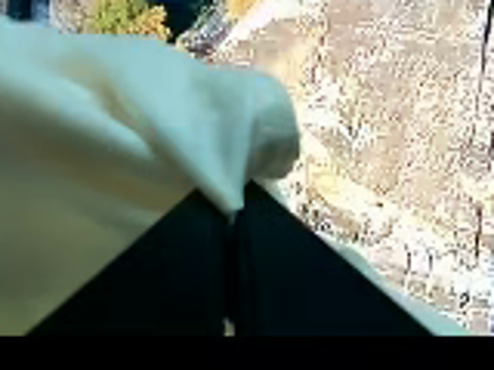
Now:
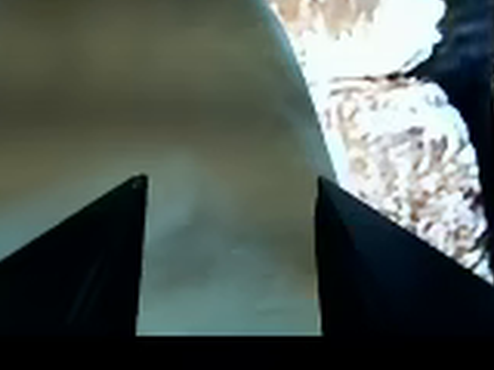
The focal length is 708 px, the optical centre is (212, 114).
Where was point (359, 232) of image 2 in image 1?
on the gripper
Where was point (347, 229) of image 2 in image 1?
on the gripper
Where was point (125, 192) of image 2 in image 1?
on the gripper
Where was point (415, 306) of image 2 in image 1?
on the gripper
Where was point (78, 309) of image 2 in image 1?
on the gripper
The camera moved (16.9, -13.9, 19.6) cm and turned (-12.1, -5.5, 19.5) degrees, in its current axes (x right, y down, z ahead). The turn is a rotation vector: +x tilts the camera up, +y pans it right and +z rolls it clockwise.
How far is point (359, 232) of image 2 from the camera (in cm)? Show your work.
In image 1: it moves with the camera, so can't triangulate
Depth by eye ≈ 13.3 cm
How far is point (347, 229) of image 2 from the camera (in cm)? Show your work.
In image 1: it moves with the camera, so can't triangulate
Depth by eye ≈ 13.6 cm
